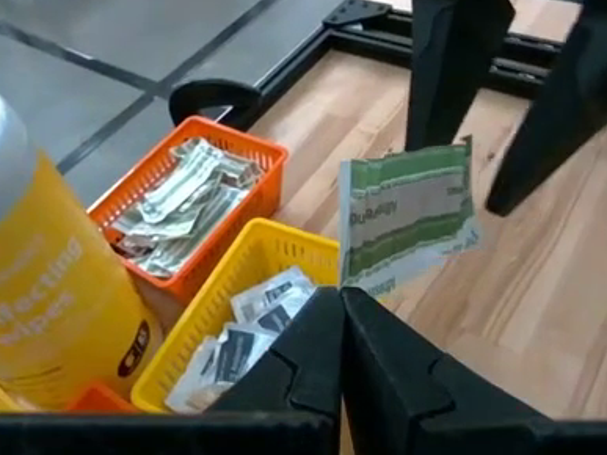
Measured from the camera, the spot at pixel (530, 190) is 143 mm away.
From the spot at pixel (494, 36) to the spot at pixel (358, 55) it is 446 mm.
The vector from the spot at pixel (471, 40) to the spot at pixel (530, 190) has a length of 53 mm.
